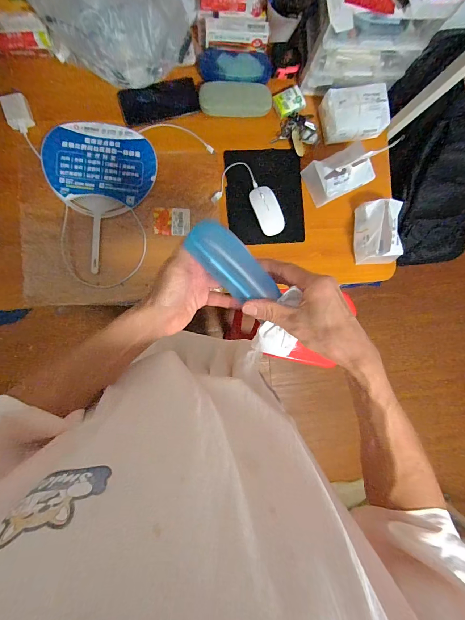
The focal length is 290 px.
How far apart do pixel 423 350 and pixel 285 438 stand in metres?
1.605

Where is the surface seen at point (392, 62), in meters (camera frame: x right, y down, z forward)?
(0.324, -0.503, 0.587)

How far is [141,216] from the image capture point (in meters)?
0.628

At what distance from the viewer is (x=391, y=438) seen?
30.6 centimetres

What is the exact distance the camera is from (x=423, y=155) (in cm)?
77.8

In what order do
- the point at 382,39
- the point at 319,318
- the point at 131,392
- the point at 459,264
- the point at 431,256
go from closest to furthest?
the point at 319,318 → the point at 131,392 → the point at 382,39 → the point at 431,256 → the point at 459,264

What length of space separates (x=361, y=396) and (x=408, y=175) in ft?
2.574

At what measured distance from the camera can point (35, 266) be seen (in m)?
0.603

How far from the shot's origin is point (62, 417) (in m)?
0.320

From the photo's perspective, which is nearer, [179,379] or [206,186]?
[179,379]

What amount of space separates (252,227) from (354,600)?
1.971 feet

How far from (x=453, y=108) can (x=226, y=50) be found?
1.818 ft

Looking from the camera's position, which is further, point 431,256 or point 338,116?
point 431,256

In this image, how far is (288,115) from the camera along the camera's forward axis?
64.0cm

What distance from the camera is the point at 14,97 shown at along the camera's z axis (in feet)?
1.811

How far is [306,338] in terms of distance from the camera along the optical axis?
31.2 cm

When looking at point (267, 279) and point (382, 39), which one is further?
point (382, 39)

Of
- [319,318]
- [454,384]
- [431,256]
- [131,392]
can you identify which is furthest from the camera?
[454,384]

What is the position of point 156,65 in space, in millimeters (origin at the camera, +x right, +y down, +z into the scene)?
(-149, -480, 566)

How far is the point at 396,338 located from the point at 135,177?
1.605m

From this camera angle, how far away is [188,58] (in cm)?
61.0

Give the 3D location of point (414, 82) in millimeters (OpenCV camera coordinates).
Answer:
(456, -572, 726)

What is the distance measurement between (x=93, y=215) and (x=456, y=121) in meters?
0.884
